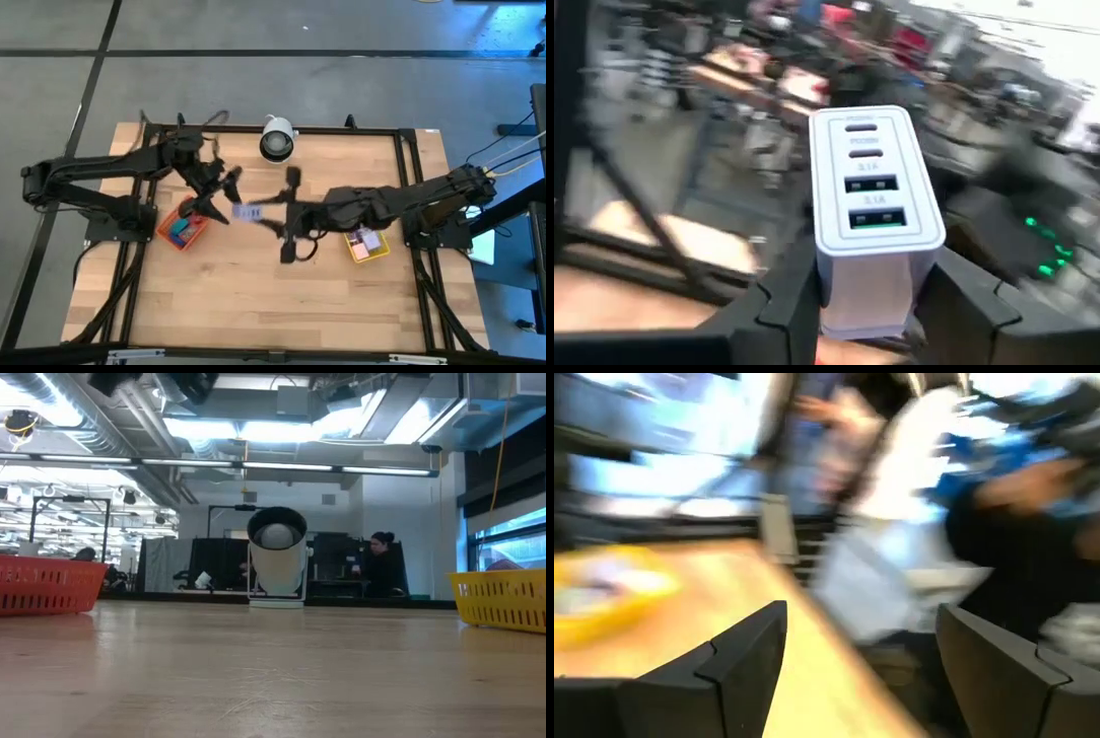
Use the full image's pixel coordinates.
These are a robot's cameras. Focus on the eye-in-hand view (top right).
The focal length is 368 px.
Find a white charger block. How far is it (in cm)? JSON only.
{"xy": [872, 217], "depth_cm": 8.4}
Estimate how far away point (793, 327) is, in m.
0.062
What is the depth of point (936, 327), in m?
0.085
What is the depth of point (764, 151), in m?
2.750
